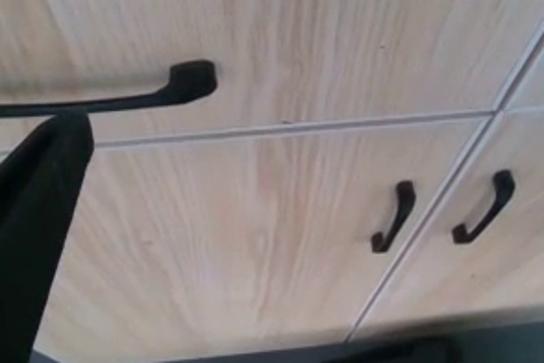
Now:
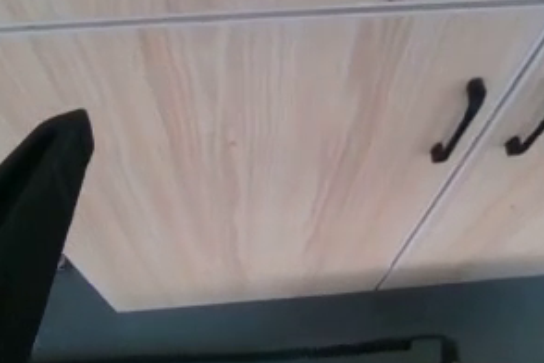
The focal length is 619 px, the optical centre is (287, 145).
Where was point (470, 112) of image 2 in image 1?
[405, 207]
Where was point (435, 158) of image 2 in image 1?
[376, 247]
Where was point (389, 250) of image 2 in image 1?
[350, 313]
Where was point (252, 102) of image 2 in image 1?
[159, 210]
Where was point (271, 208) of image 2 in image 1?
[210, 289]
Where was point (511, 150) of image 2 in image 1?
[458, 238]
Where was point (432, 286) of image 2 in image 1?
[404, 336]
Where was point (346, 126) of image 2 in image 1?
[271, 224]
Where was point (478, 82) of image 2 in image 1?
[407, 184]
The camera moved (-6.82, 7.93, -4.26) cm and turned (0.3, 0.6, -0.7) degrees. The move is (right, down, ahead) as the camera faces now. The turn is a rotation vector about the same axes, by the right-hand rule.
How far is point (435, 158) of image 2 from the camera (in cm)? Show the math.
Same point in image 1: (376, 247)
Lens distortion: small
With the camera's turn undone = (376, 247) rotated by (-0.3, -0.6, 0.7) degrees = (368, 251)
Disparity in y = 251 − 158 = 93 px
Pixels from centre = 251 − 145 = 106 px
Depth = (focal length × move down − pixels from centre × move ahead) / disparity = (619 × 7.93 − 106 × (-4.26)) / 93 = (4908.67 − (-451.56)) / 93 = 5360.23 / 93 = 57.6 cm
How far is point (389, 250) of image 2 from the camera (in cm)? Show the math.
Same point in image 1: (350, 313)
Lens distortion: small
With the camera's turn undone = (350, 313) rotated by (-0.3, -0.6, 0.7) degrees = (341, 317)
Disparity in y = 317 − 250 = 67 px
Pixels from centre = 317 − 145 = 172 px
Depth = (focal length × move down − pixels from centre × move ahead) / disparity = (619 × 7.93 − 172 × (-4.26)) / 67 = (4908.67 − (-732.72)) / 67 = 5641.39 / 67 = 84.2 cm
